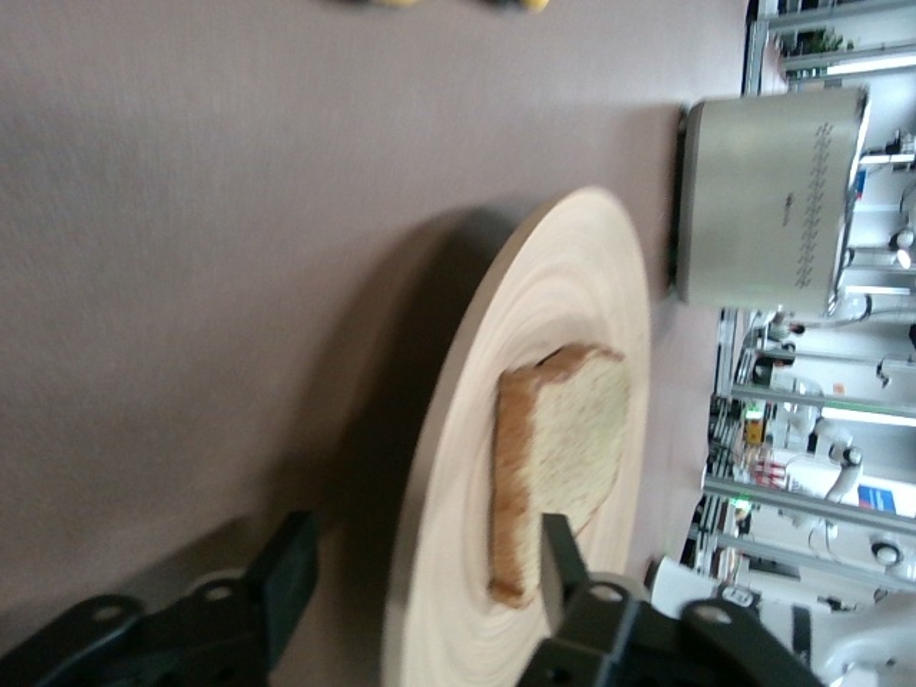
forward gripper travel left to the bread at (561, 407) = 0.091 metres.
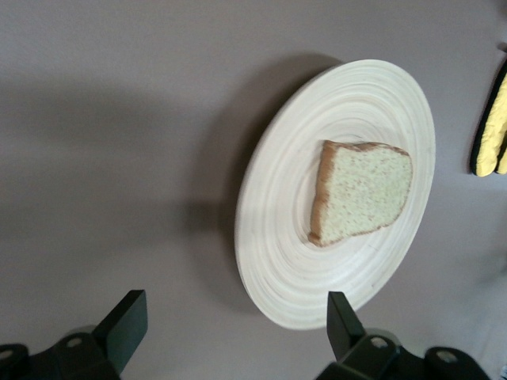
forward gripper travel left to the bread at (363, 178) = 0.191 metres.
